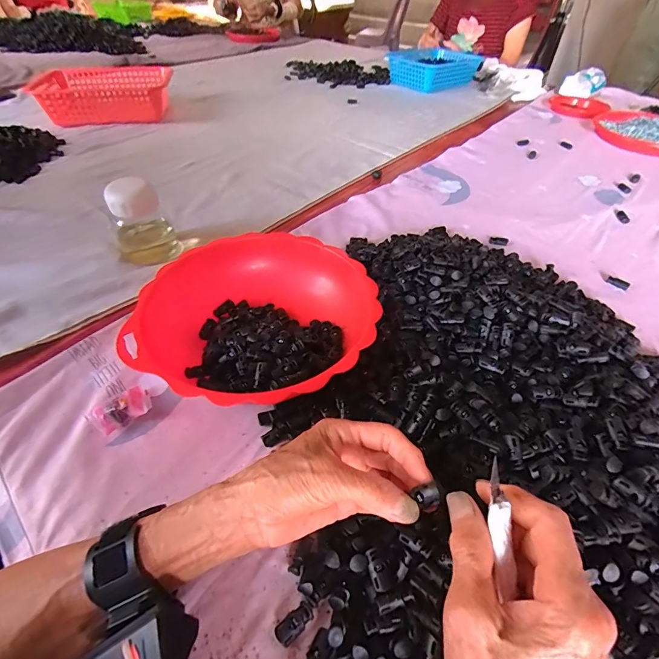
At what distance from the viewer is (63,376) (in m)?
0.42

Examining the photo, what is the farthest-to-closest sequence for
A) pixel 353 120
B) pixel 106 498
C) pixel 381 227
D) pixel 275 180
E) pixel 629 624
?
pixel 353 120 → pixel 275 180 → pixel 381 227 → pixel 106 498 → pixel 629 624

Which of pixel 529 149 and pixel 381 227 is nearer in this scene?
pixel 381 227

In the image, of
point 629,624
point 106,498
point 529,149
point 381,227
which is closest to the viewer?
point 629,624

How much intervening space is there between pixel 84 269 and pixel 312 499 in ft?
1.52

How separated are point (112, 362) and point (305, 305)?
225 millimetres

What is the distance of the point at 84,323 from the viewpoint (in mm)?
465

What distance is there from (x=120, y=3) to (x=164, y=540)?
91.60 inches

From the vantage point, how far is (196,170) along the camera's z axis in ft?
2.47

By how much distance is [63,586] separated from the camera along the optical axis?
24.6 centimetres

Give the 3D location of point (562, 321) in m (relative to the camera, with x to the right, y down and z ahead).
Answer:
(0.243, -0.009, 0.402)

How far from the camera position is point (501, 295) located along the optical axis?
1.415ft

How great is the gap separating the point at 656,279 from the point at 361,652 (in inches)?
24.00

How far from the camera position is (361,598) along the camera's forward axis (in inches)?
10.84

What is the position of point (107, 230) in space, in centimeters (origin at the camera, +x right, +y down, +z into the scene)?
(-35.0, -15.7, 60.9)

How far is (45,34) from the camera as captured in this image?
128.9 cm

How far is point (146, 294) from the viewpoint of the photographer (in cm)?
40.8

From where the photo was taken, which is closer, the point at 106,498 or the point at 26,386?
the point at 106,498

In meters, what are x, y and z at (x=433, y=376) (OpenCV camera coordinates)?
(0.100, 0.045, 0.369)

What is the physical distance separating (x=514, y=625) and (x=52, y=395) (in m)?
0.44

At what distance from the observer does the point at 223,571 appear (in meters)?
0.29

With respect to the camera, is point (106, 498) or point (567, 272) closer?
point (106, 498)

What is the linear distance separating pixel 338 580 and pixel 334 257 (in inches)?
12.49
